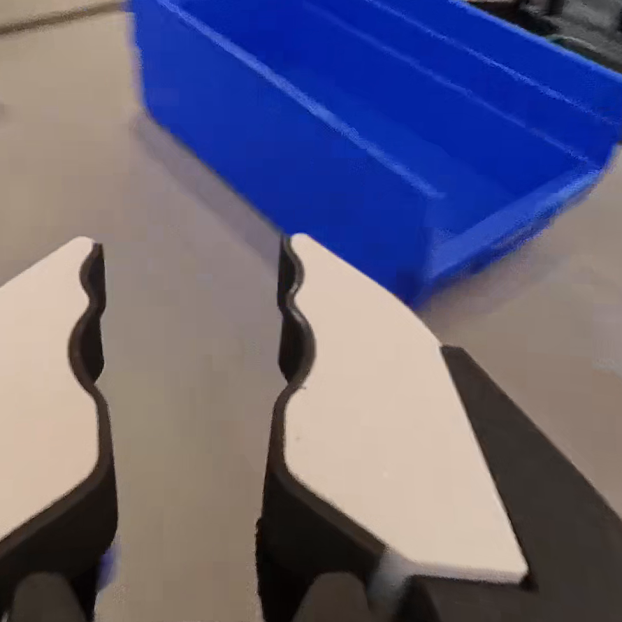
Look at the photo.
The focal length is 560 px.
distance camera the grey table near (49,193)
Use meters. I'd say 0.354 meters.
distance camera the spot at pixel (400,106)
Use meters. I'd say 0.497 meters.
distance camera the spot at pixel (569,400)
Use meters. I'd say 0.352 meters.
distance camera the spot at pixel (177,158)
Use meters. I'd say 0.410 meters.
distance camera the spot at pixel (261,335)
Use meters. I'd say 0.325 meters.
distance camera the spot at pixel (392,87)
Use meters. I'd say 0.494 meters.
